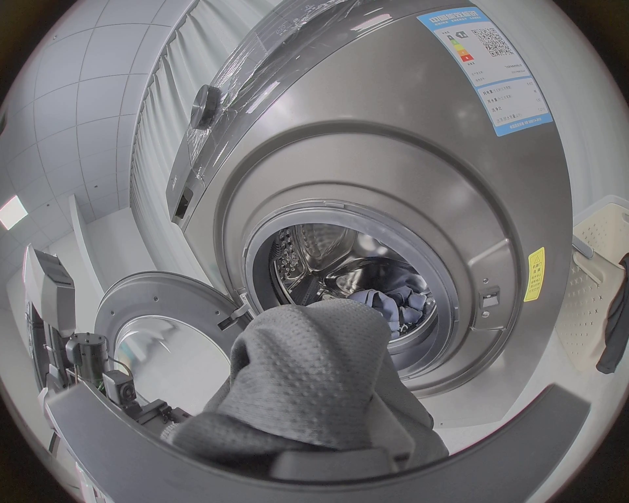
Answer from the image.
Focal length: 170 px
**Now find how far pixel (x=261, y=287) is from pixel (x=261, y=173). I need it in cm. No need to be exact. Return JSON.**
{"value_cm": 20}

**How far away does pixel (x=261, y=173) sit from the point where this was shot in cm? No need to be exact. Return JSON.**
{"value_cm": 18}

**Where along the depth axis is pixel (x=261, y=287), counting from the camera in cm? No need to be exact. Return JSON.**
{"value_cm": 30}

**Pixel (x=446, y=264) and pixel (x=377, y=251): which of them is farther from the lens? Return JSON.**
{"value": "pixel (x=377, y=251)"}

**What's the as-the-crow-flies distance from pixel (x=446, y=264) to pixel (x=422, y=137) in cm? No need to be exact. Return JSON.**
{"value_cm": 11}

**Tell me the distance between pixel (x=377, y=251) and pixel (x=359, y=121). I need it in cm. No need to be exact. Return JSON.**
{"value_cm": 38}

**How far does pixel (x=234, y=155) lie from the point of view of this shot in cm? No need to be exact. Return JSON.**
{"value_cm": 17}

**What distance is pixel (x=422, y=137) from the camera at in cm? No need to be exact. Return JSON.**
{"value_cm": 9}

